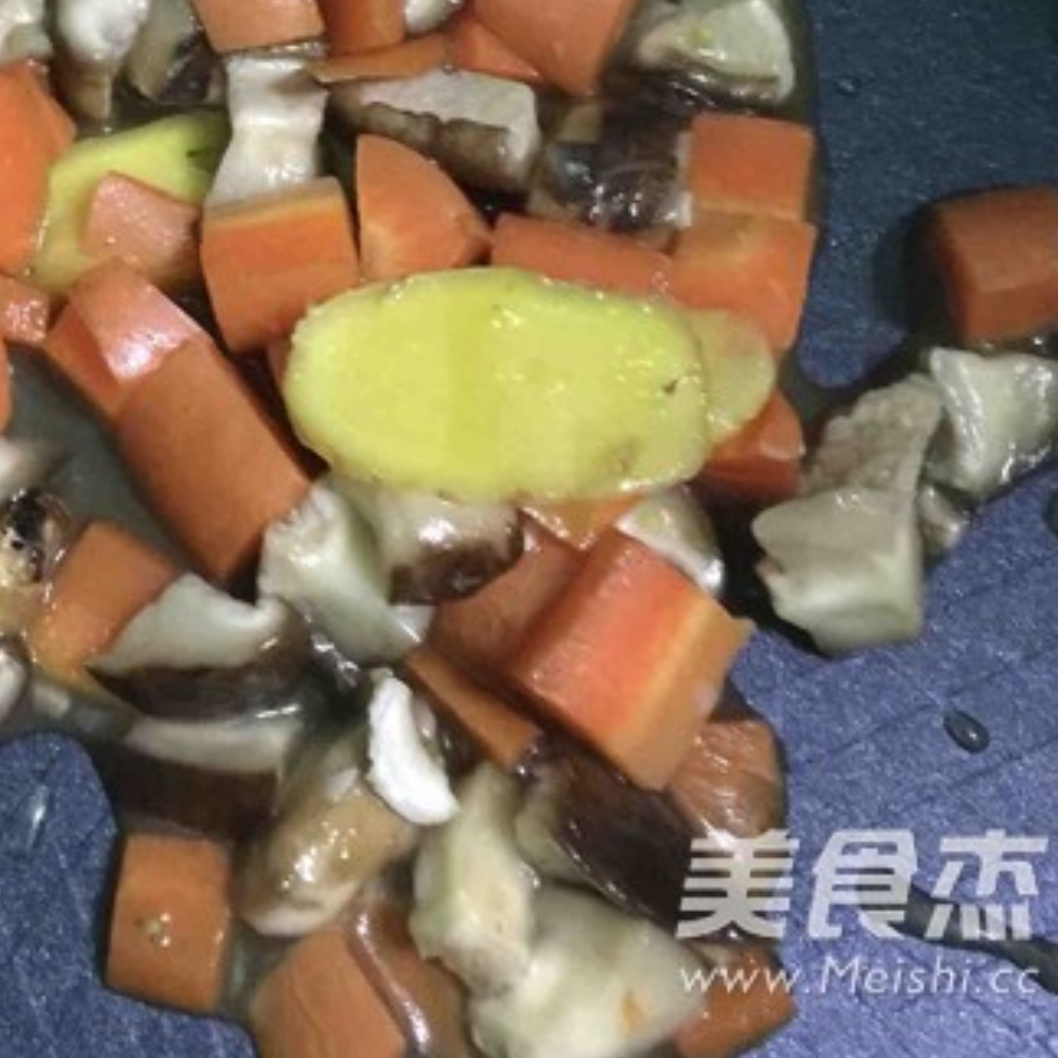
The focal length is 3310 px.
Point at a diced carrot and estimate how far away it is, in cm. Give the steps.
Location: (630, 660)
Opposite edges: (614, 535), (646, 787)
Size in pixels = √((646 − 614)² + (787 − 535)²) = 254 px
Real size ≈ 2.4 cm
Depth = focal length × real size / size in pixels = 3310 × 2.4 / 254 = 31.3 cm
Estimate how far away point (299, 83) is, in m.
0.337
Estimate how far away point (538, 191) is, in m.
0.332
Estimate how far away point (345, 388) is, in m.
0.316
